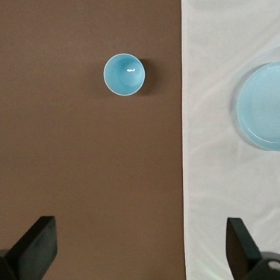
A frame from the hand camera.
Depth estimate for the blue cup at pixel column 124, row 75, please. 60.9 cm
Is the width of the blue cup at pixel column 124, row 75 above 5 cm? Yep
